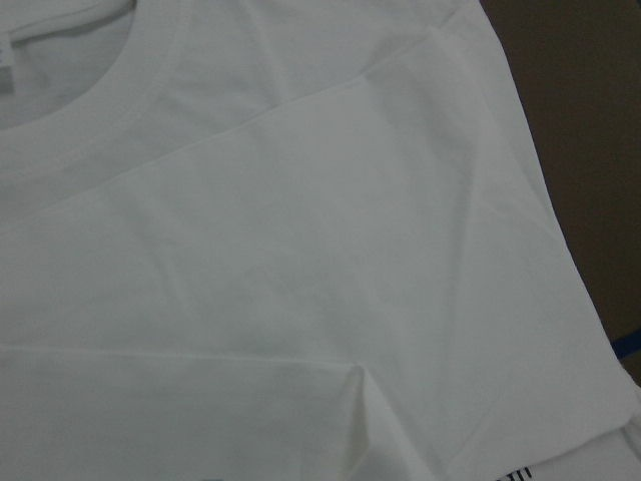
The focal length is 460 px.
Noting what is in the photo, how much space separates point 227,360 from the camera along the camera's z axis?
0.19 meters

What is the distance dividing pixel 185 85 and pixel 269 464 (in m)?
0.17

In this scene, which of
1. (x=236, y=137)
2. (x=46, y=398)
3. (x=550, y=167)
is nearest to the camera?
(x=46, y=398)

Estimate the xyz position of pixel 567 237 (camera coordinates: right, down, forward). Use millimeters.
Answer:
(137, -1, 258)

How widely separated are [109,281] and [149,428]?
0.196 ft

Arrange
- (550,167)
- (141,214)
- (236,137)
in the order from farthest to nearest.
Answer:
(550,167)
(236,137)
(141,214)

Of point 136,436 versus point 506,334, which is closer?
point 136,436

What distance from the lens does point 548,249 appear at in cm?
24.5

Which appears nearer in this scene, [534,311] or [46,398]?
[46,398]

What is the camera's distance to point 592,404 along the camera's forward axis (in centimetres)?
22.4

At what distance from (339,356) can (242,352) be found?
0.136 feet

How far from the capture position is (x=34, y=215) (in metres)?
0.19

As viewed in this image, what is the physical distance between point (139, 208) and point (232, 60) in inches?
3.62

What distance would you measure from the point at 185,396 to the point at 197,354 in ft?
0.05

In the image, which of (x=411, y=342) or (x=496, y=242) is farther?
(x=496, y=242)

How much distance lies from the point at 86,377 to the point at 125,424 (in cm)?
2.3

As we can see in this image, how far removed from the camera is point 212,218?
0.21m

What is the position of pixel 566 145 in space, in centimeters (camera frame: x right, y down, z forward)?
(14.8, -5.6, 28.0)

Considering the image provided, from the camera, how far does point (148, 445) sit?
17.2 cm

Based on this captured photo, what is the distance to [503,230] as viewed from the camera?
24.5 centimetres

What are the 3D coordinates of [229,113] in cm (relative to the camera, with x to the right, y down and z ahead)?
(-4.5, -6.1, 22.6)

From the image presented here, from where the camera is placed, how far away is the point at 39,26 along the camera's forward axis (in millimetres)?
213

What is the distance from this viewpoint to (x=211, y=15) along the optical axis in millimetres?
241
